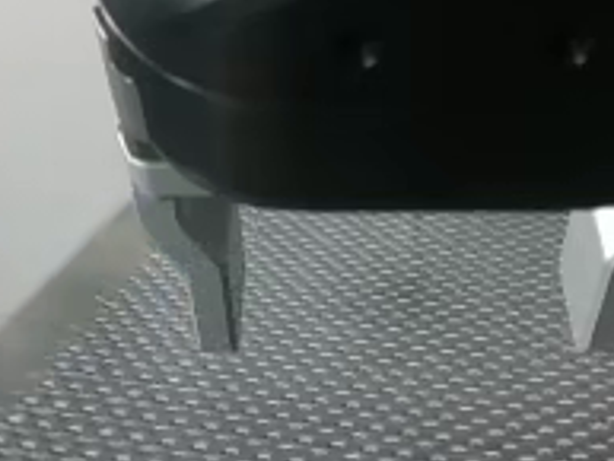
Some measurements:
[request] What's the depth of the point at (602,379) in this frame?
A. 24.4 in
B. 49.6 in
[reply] A
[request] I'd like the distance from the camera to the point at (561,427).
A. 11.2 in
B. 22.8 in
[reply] B
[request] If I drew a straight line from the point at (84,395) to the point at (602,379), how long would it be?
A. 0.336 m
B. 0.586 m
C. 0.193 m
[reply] A
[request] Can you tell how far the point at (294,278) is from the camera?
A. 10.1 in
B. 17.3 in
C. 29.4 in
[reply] C
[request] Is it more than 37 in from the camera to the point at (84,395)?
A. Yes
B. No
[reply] B
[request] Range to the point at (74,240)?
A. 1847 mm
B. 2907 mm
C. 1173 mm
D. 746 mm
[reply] A
